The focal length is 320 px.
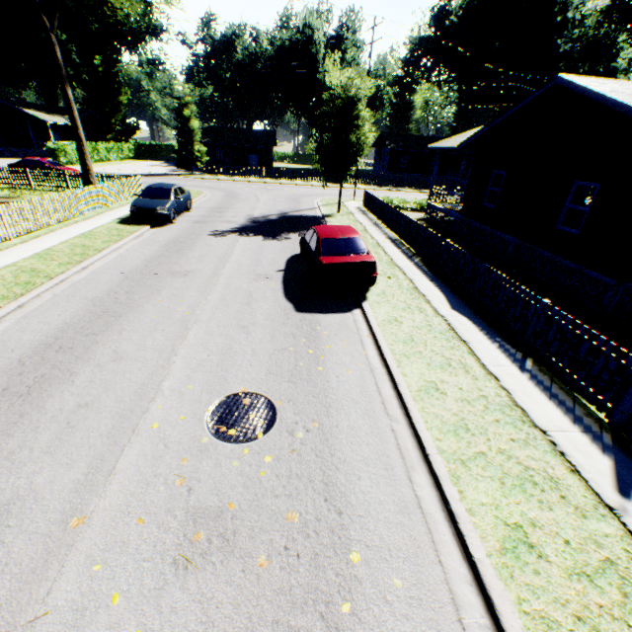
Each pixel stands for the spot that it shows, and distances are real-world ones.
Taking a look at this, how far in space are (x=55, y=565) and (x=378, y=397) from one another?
477 cm

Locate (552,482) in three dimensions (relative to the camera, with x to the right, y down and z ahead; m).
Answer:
(3.29, 2.32, 4.40)

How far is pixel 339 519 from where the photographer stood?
3875 millimetres

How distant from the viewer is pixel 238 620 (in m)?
3.00

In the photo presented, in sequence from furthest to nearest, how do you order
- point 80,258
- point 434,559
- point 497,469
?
point 80,258, point 497,469, point 434,559

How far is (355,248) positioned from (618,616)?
8275 mm

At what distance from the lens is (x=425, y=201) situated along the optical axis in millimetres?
24609

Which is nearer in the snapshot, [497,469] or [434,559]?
[434,559]

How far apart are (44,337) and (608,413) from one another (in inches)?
440

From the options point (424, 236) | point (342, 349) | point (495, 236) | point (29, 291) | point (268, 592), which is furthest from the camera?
point (495, 236)

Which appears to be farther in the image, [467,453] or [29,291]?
[29,291]

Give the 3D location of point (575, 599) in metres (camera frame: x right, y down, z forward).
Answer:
(2.65, 2.90, 3.23)

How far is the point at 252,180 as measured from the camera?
36062mm

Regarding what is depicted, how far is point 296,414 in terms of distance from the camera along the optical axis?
5.34m

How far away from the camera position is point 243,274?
10781 millimetres

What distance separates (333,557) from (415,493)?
1394mm

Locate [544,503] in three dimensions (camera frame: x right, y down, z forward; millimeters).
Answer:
(2984, 2443, 4125)

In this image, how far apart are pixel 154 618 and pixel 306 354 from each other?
4616 millimetres

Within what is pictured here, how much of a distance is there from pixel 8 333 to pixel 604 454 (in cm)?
1147

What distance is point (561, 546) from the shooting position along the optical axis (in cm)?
367

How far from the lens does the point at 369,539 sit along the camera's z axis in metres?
3.71

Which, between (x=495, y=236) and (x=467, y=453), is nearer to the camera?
(x=467, y=453)

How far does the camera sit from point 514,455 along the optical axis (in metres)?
4.76
